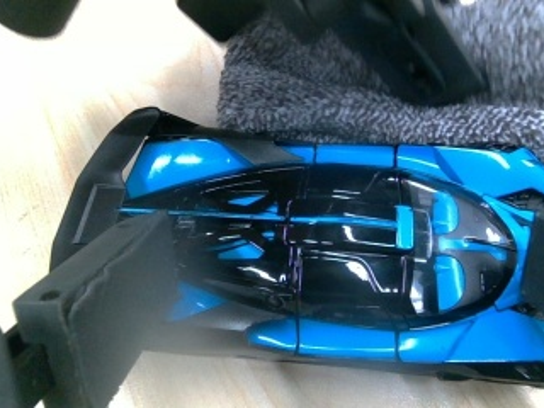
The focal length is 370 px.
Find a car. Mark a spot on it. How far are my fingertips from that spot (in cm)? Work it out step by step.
Where the fingertips would meet: pixel (344, 225), depth ≈ 11.2 cm
Car: pixel (352, 243), depth ≈ 9.0 cm
Ahead = object depth - fingertip depth = 9.0 - 11.2 = -2.2 cm
Right of the fingertips ≈ 0.0 cm
Down from the fingertips ≈ 0.3 cm
Straight-line distance = sqrt(ahead^2 + right^2 + down^2) = sqrt((-2.2)^2 + 0.0^2 + 0.3^2) = 2.2 cm
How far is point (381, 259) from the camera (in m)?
0.090
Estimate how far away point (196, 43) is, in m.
0.172
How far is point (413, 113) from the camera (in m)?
0.118
